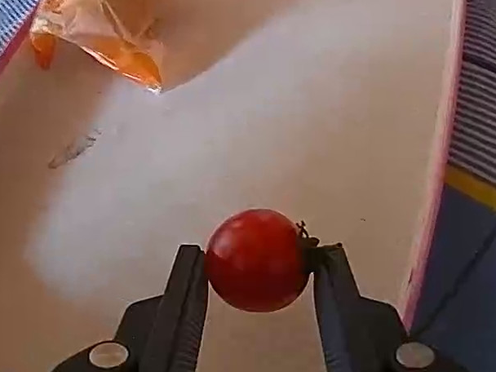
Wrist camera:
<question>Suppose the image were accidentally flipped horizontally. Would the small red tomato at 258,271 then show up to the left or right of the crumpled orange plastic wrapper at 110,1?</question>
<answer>Left.</answer>
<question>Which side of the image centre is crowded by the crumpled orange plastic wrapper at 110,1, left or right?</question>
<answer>Left.</answer>
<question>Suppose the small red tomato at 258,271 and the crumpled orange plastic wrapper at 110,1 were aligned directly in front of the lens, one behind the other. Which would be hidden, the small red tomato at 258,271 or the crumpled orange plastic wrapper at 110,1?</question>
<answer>The crumpled orange plastic wrapper.</answer>
